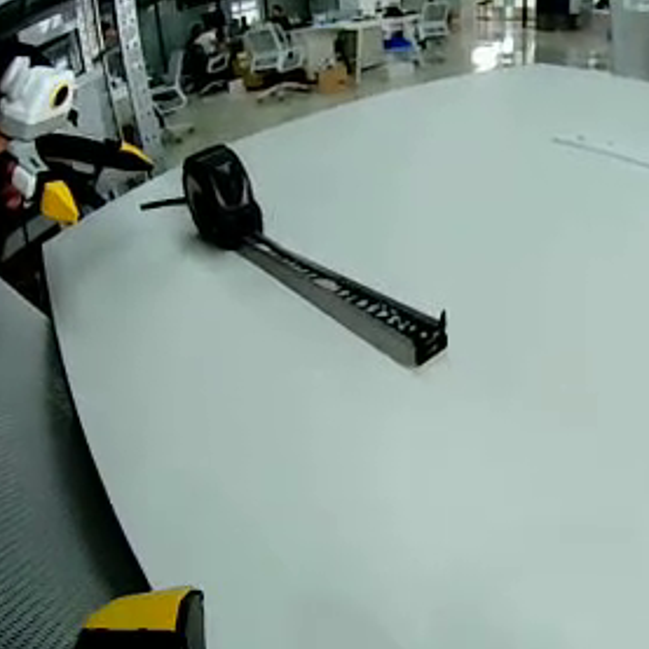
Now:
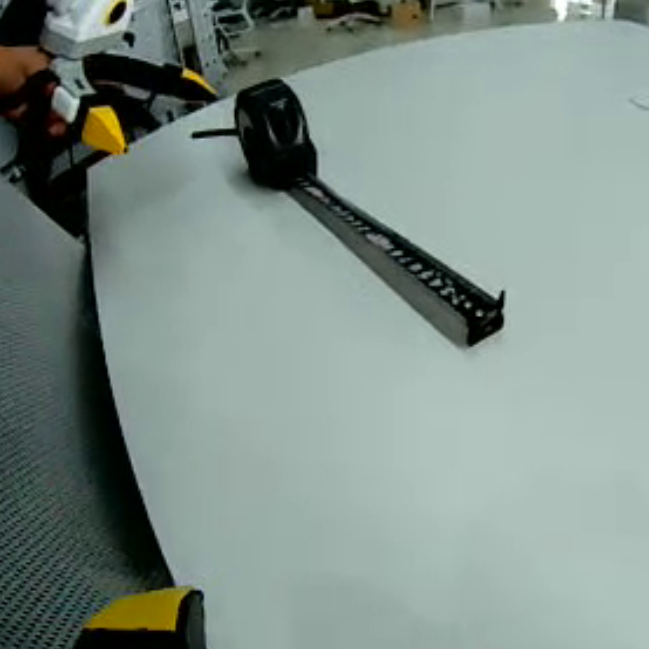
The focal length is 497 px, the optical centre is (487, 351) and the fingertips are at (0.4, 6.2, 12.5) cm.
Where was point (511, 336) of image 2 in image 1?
[457, 356]
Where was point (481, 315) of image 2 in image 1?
[426, 336]
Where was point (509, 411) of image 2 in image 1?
[462, 421]
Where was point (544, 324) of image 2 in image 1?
[489, 345]
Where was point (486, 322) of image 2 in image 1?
[431, 341]
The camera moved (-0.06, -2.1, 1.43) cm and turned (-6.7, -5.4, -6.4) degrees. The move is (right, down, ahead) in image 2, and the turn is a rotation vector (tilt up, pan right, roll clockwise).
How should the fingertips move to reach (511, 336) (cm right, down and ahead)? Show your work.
In image 1: (457, 356)
Lens distortion: small
Without the rotation = (457, 356) rotated by (6.7, 5.4, 6.4) degrees = (507, 297)
Disparity in y = 297 - 336 = -39 px
Pixels from centre = 297 - 351 = -54 px
Depth = (focal length × move down - pixels from centre × move ahead) / disparity = (497 × (-2.1) - (-54) × 1.43) / (-39) = (-1043.7 - (-77.22)) / (-39) = -966.48 / (-39) = 24.8 cm
Right of the camera = (x - centre x) × depth / focal length = (511 - 487) × 24.8 / 497 = 1.2 cm
Down from the camera = (y - centre y) × depth / focal length = (336 - 351) × 24.8 / 497 = -0.7 cm
From the fingertips = (right, down, depth) - fingertips = (1.2, -0.7, 24.8) - (0.4, 6.2, 12.5) = (0.8, -6.9, 12.3) cm
Between the fingers? no
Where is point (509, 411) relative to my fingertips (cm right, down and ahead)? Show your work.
In image 1: (462, 421)
Lens distortion: small
Without the rotation = (462, 421) rotated by (6.7, 5.4, 6.4) degrees = (505, 362)
Disparity in y = 362 - 411 = -49 px
Pixels from centre = 362 - 351 = 11 px
Depth = (focal length × move down - pixels from centre × move ahead) / disparity = (497 × (-2.1) - 11 × 1.43) / (-49) = (-1043.7 - 15.73) / (-49) = -1059.43 / (-49) = 21.6 cm
Right of the camera = (x - centre x) × depth / focal length = (509 - 487) × 21.6 / 497 = 1.0 cm
Down from the camera = (y - centre y) × depth / focal length = (411 - 351) × 21.6 / 497 = 2.6 cm
From the fingertips = (right, down, depth) - fingertips = (1.0, 2.6, 21.6) - (0.4, 6.2, 12.5) = (0.6, -3.6, 9.1) cm
Between the fingers? no
